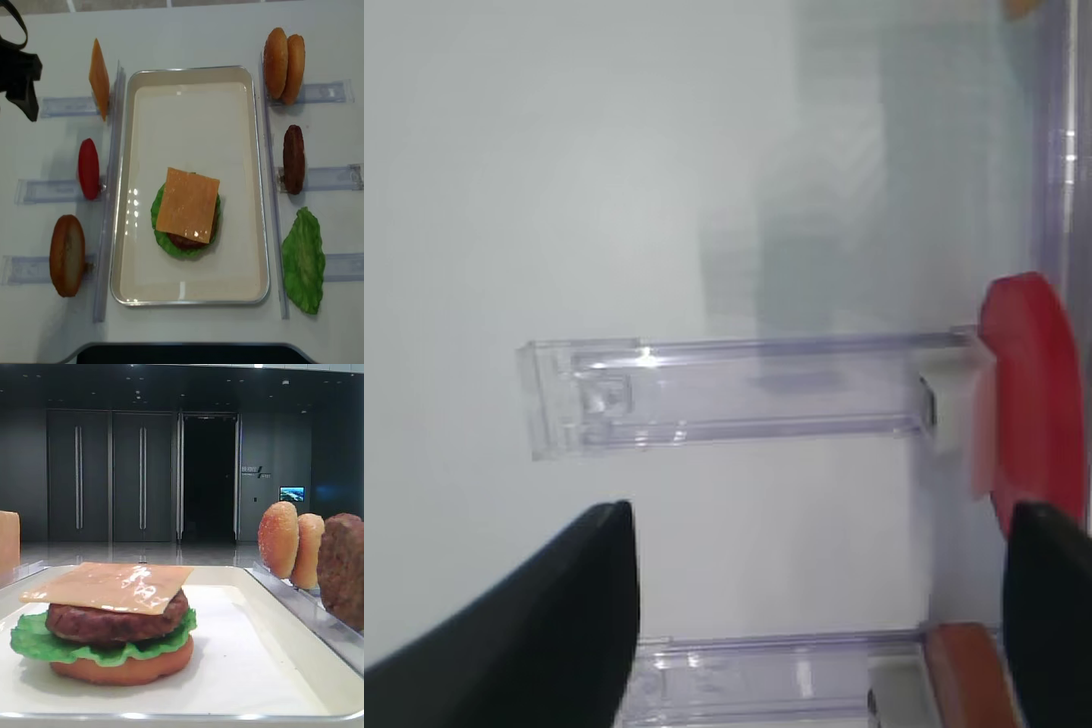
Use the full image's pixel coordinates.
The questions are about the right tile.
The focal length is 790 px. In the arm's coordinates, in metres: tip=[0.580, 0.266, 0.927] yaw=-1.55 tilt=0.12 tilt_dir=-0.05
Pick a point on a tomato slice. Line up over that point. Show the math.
Tomato slice: pixel (1034, 395)
Going straight down, the gripper lands at: (812, 329)
Gap right in the picture ≈ 0.053 m
Gap up in the picture ≈ -0.002 m
Picture right, in the arm's axes = (cos(yaw), sin(yaw)) = (cos(-1.55), sin(-1.55)) = (0.021, -1.000)
Picture up, in the arm's axes = (-sin(yaw), cos(yaw)) = (1.000, 0.021)
Move = gap right × picture right + gap up × picture up = 0.053 × (0.021, -1.000) + (-0.002) × (1.000, 0.021) = (-0.001, -0.053) m
Target = tip + move = (0.580, 0.266) + (-0.001, -0.053) = (0.579, 0.213) m
Distance to move = √((-0.001)² + (-0.053)²) = 0.053 m
Already lined up (within 0.02 m)? 0.053 ≥ 0.02, so no
